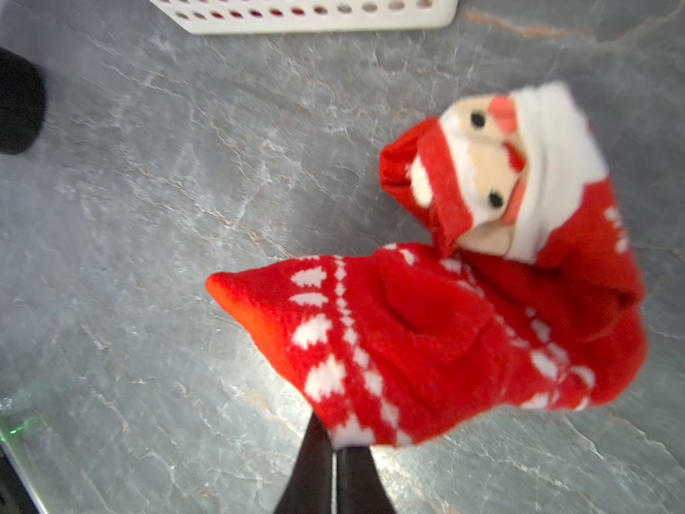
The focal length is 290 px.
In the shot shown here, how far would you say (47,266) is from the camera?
10.48 inches

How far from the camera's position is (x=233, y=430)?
214 mm

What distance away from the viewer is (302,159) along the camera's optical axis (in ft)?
0.635

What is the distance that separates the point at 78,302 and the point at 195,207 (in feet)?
0.502

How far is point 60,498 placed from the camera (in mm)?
268

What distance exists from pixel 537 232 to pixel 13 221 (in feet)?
1.447

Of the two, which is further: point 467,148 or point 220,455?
point 220,455

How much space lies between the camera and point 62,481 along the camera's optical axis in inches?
10.51

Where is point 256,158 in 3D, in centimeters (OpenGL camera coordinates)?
(-6.1, 6.6, -20.2)

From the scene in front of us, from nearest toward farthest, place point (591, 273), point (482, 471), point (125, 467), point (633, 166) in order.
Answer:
point (591, 273)
point (633, 166)
point (482, 471)
point (125, 467)

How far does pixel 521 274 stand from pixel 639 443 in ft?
0.389

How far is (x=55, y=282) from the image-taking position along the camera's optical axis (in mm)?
263

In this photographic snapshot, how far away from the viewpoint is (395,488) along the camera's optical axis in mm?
184

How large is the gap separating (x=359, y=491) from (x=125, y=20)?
13.56 inches

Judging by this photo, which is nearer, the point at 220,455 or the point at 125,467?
the point at 220,455

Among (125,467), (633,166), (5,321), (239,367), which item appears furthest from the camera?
(5,321)

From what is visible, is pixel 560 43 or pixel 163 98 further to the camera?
pixel 163 98

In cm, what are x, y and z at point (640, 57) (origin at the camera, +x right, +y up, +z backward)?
(14.6, 9.2, -14.7)

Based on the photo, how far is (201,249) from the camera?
217mm

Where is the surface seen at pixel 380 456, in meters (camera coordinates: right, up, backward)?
(0.023, -0.116, -0.186)

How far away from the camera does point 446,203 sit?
0.109 m

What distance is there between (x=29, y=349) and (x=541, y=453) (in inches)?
17.04

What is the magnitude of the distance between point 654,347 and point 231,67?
0.968ft
